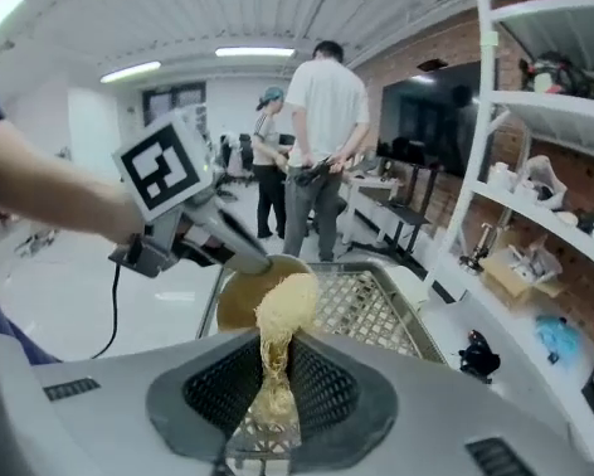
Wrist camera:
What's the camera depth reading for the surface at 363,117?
3.4 ft
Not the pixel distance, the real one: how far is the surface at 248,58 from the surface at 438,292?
14.5 ft
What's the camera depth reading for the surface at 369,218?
8.2 ft
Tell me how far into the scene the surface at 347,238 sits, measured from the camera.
6.6 ft
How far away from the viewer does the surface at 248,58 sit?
8.5 ft
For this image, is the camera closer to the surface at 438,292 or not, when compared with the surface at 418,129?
No
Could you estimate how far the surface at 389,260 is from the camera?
6.0 ft
